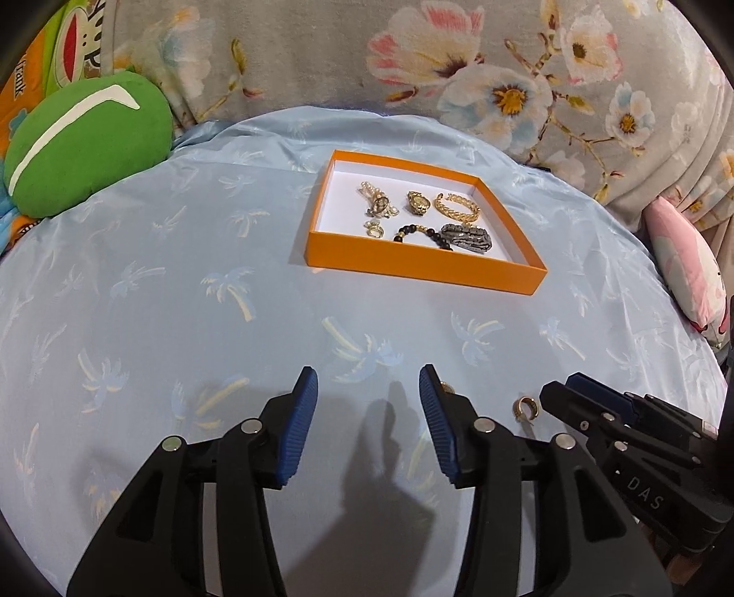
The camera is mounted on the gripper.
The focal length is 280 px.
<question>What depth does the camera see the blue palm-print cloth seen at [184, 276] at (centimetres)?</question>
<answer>Roughly 17.9 centimeters.</answer>
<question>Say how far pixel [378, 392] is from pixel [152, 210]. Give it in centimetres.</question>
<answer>29.6 centimeters</answer>
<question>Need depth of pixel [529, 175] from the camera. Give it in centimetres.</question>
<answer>Close to 39.8 centimeters.</answer>
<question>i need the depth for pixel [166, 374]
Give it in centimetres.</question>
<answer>About 12.5 centimeters from the camera.</answer>
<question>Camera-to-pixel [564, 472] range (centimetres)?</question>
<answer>I'd say 5.0 centimeters.</answer>
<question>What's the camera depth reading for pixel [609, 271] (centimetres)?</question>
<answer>30.0 centimeters, roughly.</answer>
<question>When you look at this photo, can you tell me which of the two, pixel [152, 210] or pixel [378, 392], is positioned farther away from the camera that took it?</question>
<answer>Pixel [152, 210] is further away.</answer>
